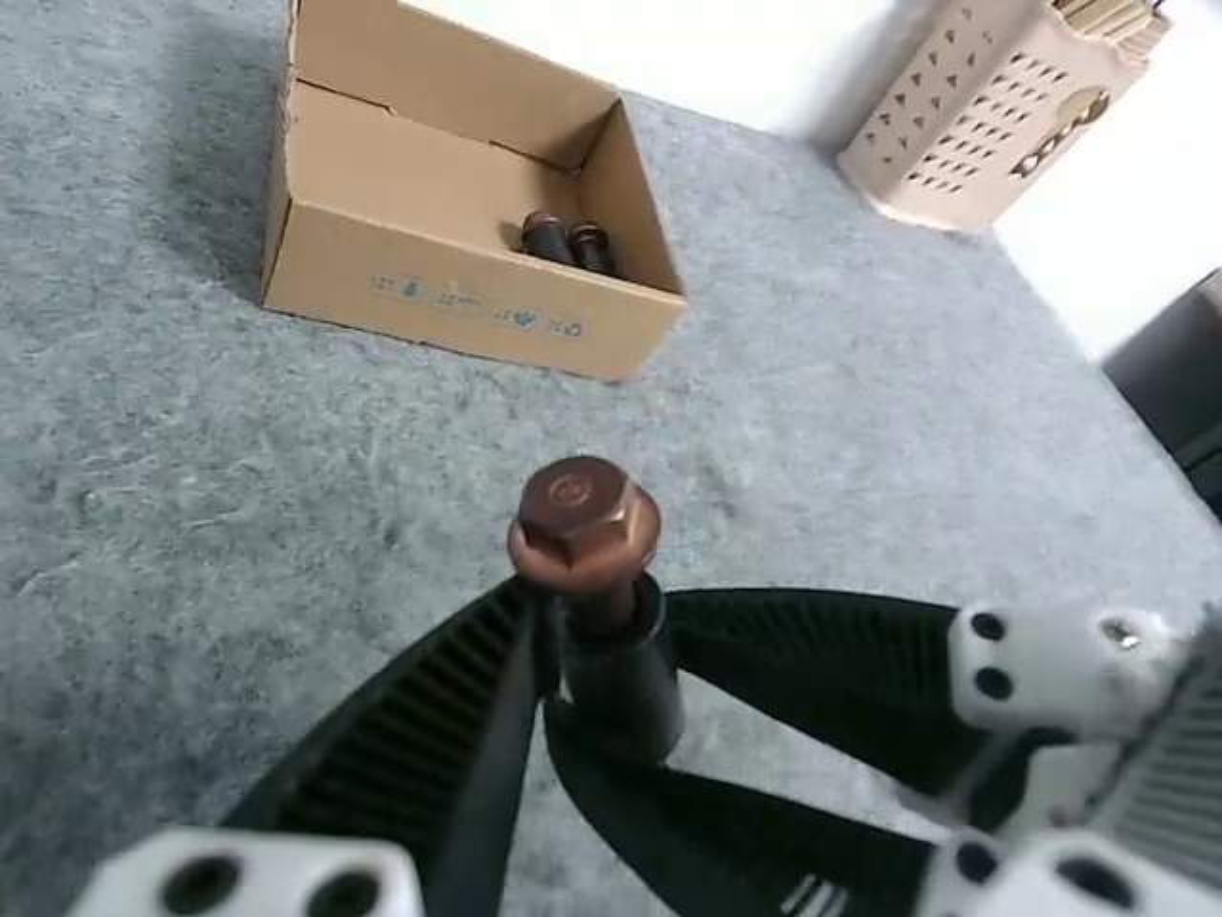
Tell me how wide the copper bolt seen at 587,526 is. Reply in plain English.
About 0.7 in across.
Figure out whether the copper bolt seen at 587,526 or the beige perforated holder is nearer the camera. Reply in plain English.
the copper bolt
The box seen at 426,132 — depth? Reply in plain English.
I'd say 16.3 in.
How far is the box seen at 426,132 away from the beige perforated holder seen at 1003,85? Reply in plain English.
Estimated: 15.7 in.
